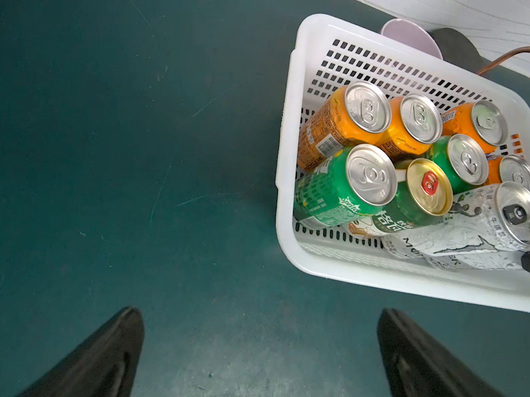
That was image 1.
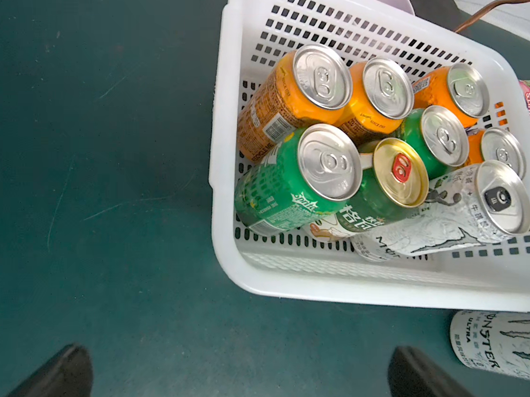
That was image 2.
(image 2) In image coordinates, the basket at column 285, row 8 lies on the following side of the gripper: right.
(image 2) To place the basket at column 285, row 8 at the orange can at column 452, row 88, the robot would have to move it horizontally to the right in the image.
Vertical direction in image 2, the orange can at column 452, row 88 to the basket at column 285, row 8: up.
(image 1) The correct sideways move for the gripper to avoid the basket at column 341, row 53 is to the left.
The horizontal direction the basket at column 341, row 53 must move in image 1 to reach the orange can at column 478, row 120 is right.
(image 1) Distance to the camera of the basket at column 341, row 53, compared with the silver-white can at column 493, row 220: farther.
